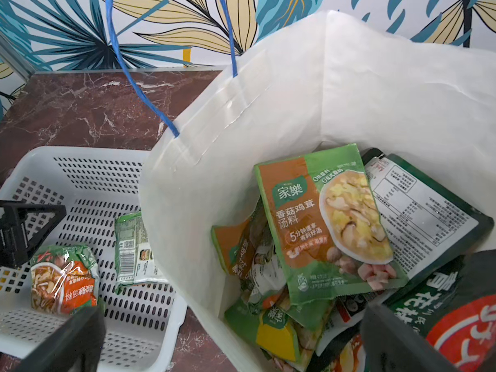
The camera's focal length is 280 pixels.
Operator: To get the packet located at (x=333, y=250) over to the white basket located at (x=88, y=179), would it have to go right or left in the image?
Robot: Left
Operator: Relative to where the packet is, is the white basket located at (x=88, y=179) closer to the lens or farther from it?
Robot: Farther
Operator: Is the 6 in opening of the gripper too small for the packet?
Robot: No
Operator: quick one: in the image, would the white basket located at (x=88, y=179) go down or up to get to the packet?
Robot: Down
